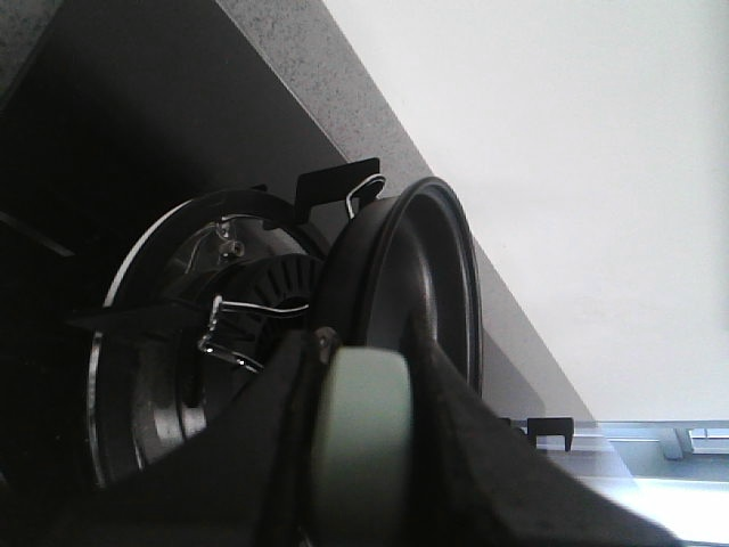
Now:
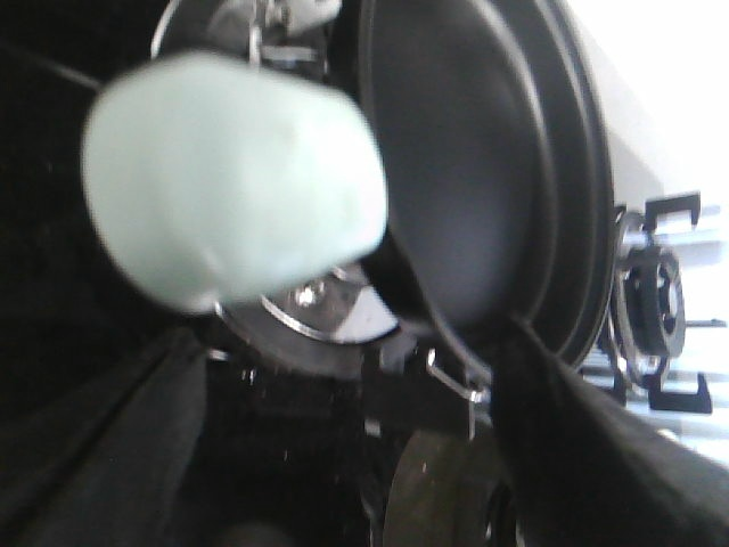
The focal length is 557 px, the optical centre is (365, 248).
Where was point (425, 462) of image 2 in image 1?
out of view
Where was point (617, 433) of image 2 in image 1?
on the gripper
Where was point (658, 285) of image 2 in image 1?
hidden
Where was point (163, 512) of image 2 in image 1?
on the gripper
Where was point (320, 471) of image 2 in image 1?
out of view
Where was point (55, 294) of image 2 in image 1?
out of view
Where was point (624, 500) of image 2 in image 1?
on the gripper
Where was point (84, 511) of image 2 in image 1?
on the gripper
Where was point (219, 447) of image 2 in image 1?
out of view
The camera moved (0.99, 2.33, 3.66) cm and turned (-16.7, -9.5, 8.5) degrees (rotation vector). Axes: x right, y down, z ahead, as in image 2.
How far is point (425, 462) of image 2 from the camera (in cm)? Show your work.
Same point in image 1: out of view, so can't triangulate
Estimated depth ≈ 27.8 cm
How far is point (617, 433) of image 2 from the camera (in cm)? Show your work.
Same point in image 1: it moves with the camera, so can't triangulate
Estimated depth ≈ 8.0 cm
